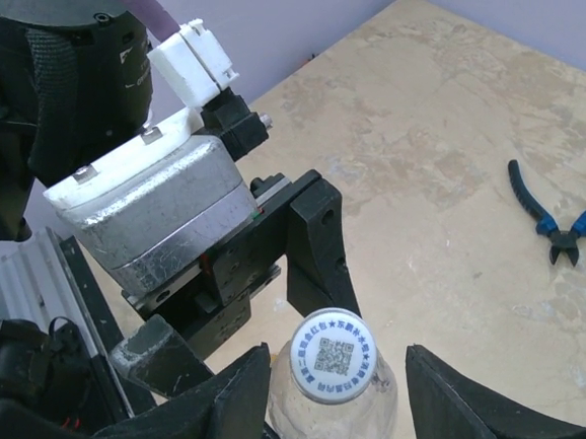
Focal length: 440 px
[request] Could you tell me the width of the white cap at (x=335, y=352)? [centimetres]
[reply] 2.9 centimetres
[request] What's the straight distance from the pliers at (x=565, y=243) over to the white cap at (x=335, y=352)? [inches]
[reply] 15.9 inches
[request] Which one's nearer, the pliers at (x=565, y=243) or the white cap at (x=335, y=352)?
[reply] the white cap
